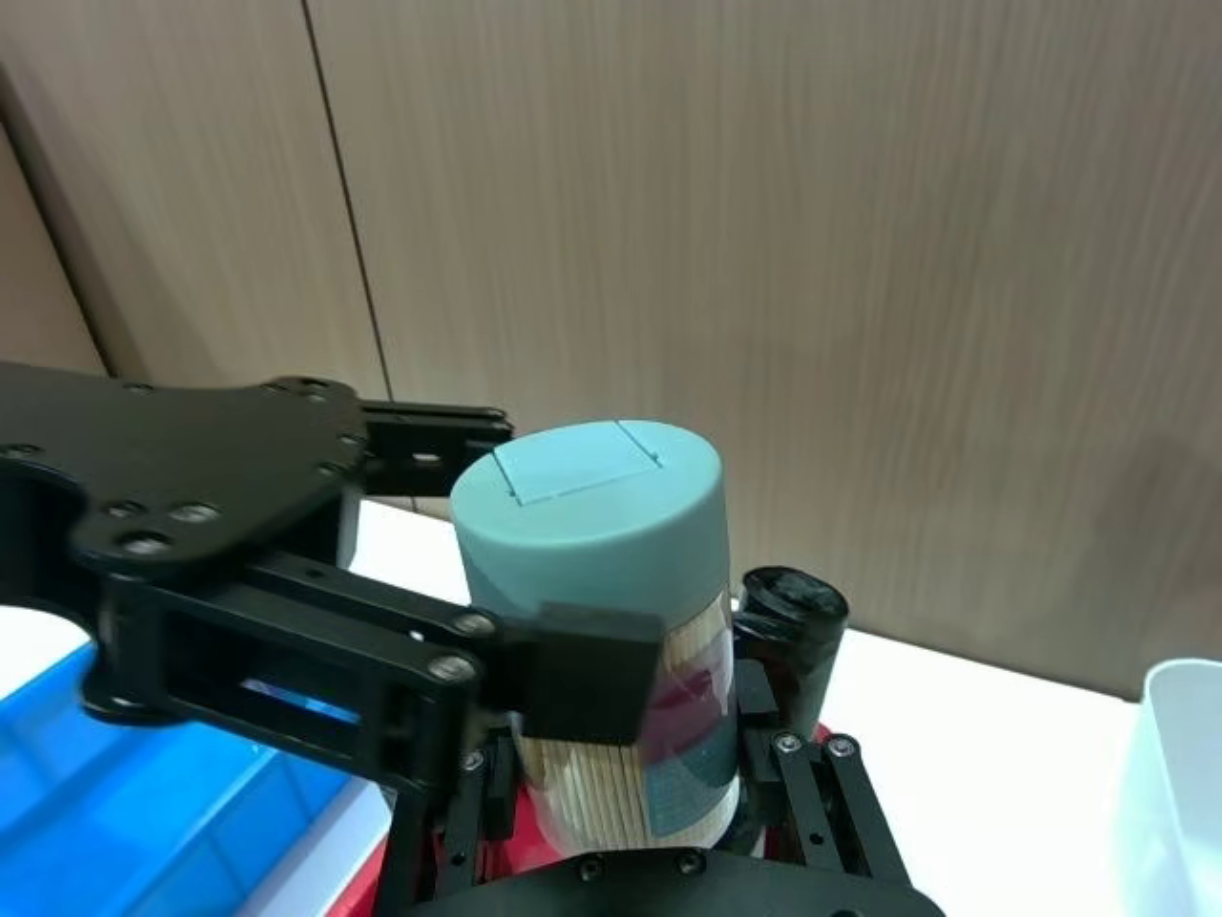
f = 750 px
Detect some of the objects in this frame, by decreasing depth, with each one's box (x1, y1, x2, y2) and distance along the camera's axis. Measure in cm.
- blue plastic basket: [0, 648, 348, 917]; 42.5 cm
- white plastic container: [1117, 659, 1222, 917]; 28.4 cm

